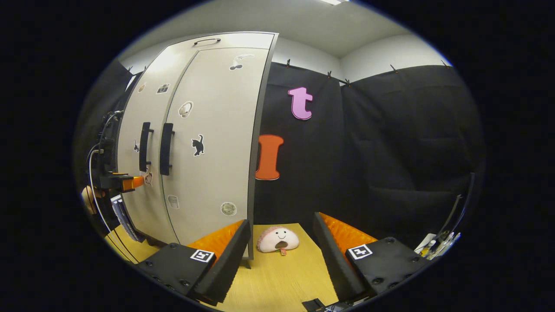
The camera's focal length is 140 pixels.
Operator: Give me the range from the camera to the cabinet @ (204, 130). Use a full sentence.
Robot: Measured from the camera, the cabinet @ (204, 130) is 0.297 m away.
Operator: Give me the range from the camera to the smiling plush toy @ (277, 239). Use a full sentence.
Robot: Measured from the camera, the smiling plush toy @ (277, 239) is 0.526 m away.
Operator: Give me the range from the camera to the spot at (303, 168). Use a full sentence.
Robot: Measured from the camera, the spot at (303, 168) is 1.029 m away.
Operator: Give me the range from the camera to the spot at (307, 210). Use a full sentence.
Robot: Measured from the camera, the spot at (307, 210) is 1.062 m away.
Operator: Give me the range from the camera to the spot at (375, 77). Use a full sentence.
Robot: Measured from the camera, the spot at (375, 77) is 0.796 m away.
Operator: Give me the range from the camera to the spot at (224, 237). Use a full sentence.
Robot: Measured from the camera, the spot at (224, 237) is 0.099 m away.
